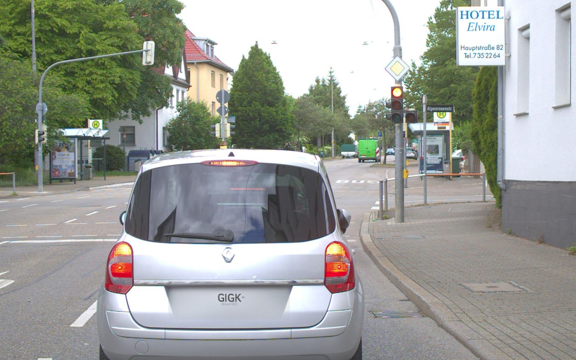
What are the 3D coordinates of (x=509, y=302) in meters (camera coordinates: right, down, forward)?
(2.18, 1.20, 10.92)

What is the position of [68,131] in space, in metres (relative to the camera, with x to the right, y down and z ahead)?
(-10.67, -2.37, 53.76)

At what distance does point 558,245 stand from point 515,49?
12.9 feet

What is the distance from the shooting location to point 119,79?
64653 mm

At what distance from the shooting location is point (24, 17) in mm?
65547

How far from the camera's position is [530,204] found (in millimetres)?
18284

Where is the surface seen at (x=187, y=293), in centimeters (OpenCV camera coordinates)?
(-59, 66, 643)

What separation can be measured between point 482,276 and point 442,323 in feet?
11.1

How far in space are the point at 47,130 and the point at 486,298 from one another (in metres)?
39.8

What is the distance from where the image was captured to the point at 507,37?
18846 mm

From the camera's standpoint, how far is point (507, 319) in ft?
32.8

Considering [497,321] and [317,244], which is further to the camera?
[497,321]

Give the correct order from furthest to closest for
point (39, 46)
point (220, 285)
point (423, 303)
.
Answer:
point (39, 46), point (423, 303), point (220, 285)

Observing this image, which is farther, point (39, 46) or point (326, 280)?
point (39, 46)

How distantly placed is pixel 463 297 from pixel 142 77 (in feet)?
189

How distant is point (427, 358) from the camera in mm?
8497

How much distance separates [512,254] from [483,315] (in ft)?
18.8

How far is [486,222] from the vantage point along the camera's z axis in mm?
22781

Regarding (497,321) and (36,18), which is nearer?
(497,321)

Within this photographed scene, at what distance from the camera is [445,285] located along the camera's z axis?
40.6ft

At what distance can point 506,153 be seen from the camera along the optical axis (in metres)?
19.7

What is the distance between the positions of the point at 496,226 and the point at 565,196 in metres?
5.29

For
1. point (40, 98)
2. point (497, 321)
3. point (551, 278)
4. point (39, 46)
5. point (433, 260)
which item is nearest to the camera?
point (497, 321)
